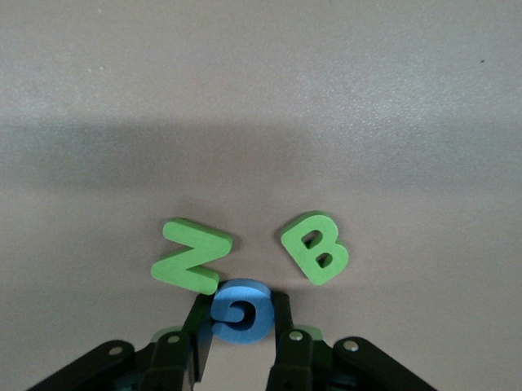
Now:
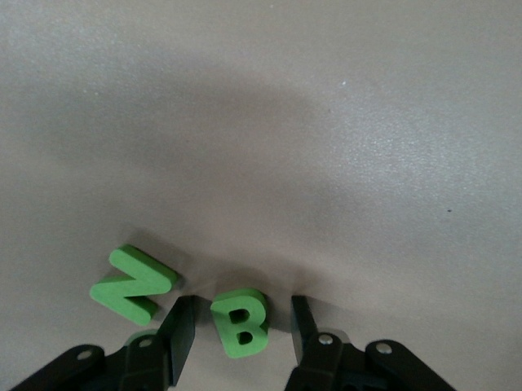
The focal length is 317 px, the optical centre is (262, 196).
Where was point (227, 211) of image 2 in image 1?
[260, 145]
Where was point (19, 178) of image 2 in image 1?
[52, 185]
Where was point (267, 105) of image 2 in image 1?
[265, 24]
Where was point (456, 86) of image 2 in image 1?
out of view
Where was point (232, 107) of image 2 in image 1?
[232, 39]
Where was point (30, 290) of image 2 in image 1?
[98, 293]
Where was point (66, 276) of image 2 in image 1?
[127, 267]
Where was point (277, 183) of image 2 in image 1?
[300, 100]
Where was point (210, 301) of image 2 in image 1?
[273, 243]
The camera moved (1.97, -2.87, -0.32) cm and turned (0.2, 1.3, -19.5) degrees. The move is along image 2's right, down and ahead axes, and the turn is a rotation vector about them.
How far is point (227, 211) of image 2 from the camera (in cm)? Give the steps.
Match in image 1: (260, 145)
Lens distortion: small
Without the rotation = (260, 145) rotated by (-0.2, -1.3, 19.5) degrees = (270, 147)
Parallax in y = 147 − 211 = -64 px
Pixels from centre = 147 − 196 = -49 px
Depth = (focal length × move down − pixels from centre × move ahead) / parallax = (317 × (-2.87) − (-49) × (-0.32)) / (-64) = (-909.79 − 15.68) / (-64) = -925.47 / (-64) = 14.5 cm
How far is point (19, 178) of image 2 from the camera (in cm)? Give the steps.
Match in image 1: (52, 185)
Lens distortion: small
Without the rotation = (52, 185) rotated by (-0.2, -1.3, 19.5) degrees = (58, 114)
Parallax in y = 114 − 178 = -64 px
Pixels from centre = 114 − 196 = -82 px
Depth = (focal length × move down − pixels from centre × move ahead) / parallax = (317 × (-2.87) − (-82) × (-0.32)) / (-64) = (-909.79 − 26.24) / (-64) = -936.03 / (-64) = 14.6 cm
